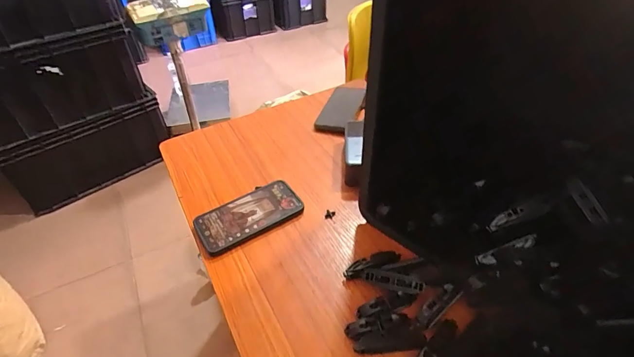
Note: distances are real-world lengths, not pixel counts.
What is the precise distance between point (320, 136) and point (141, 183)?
3.770 ft

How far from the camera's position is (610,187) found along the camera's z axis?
51.3cm

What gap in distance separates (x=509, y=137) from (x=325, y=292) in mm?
389

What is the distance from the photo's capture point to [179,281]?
1.203 meters

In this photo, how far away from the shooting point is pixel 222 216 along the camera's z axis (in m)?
0.559

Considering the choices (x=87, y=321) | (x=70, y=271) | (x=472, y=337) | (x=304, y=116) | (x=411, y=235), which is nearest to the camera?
(x=472, y=337)

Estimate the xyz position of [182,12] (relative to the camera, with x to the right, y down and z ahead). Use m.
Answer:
(-0.499, -0.612, 1.312)

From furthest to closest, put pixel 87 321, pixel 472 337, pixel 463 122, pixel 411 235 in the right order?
pixel 87 321
pixel 463 122
pixel 411 235
pixel 472 337

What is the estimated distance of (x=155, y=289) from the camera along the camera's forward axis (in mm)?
1182

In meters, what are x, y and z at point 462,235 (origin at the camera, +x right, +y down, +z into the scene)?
(0.193, 0.076, 0.470)

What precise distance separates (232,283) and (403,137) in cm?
34.4

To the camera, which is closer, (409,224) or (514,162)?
(409,224)

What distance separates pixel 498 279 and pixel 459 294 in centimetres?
4.9

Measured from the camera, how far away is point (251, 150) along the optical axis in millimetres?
715

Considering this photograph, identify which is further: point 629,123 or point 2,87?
point 2,87

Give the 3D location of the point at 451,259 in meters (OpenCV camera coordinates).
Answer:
(0.178, 0.107, 0.467)

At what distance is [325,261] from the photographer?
19.67 inches

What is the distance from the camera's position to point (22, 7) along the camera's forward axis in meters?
1.107

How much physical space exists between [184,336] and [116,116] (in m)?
0.933

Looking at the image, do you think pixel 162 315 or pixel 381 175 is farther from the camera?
pixel 162 315

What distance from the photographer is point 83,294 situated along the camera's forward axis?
117.4 centimetres

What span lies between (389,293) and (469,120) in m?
0.309

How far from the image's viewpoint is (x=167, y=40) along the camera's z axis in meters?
1.309
